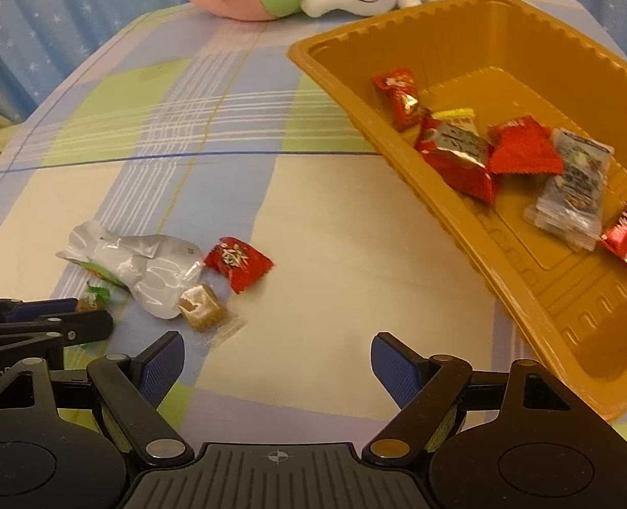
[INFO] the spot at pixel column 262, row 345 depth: 0.197 m.
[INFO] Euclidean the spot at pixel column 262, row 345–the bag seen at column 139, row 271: 0.087 m.
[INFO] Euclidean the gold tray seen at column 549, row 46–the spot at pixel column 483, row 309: 0.222 m.
